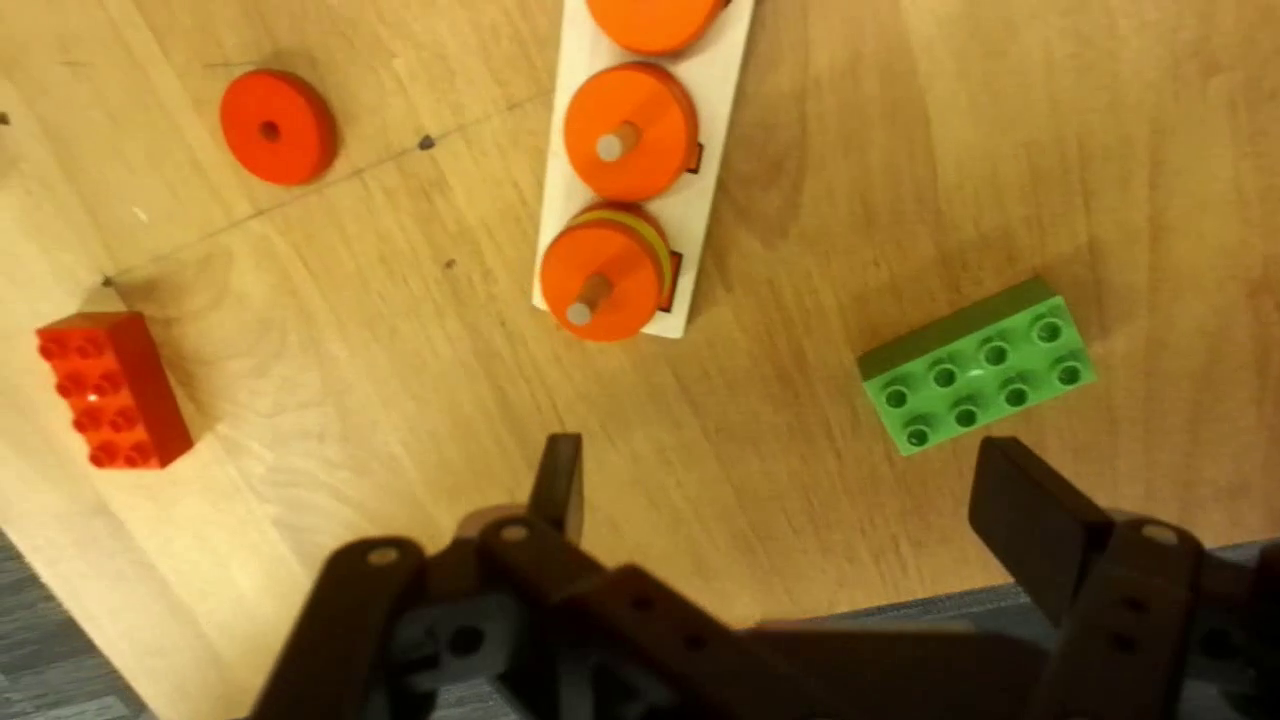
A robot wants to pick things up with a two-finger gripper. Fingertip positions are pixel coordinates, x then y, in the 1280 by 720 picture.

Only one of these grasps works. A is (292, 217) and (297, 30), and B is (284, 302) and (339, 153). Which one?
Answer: A

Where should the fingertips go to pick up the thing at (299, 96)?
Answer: [[251, 32], [318, 212]]

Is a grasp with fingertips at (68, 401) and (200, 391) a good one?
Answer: Yes

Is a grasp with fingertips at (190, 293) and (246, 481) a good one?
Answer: No

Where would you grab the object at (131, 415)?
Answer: [[51, 297], [188, 472]]

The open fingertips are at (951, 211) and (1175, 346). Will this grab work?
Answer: No

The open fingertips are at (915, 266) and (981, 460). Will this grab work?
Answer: Yes

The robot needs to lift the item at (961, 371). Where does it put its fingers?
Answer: [[933, 293], [996, 423]]

